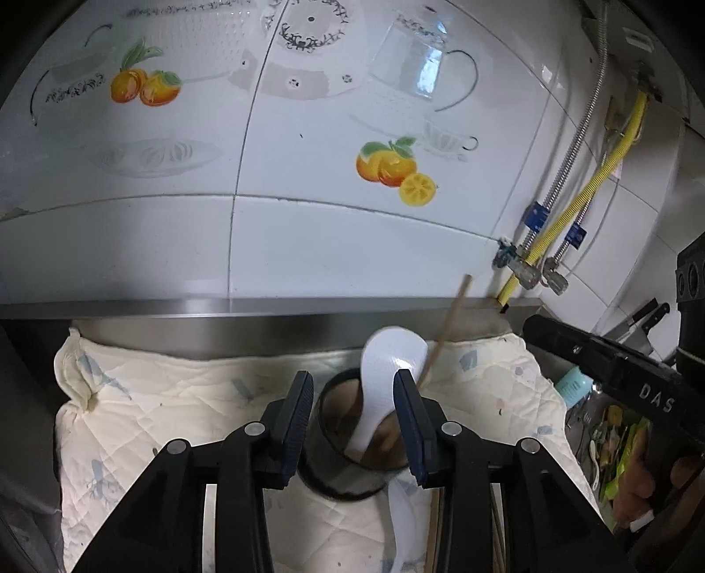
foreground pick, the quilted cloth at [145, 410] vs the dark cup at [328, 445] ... The dark cup
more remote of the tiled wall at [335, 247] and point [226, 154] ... The tiled wall at [335, 247]
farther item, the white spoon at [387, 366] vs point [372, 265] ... Point [372, 265]
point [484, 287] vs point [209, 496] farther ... Point [484, 287]
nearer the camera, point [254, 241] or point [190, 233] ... Point [190, 233]
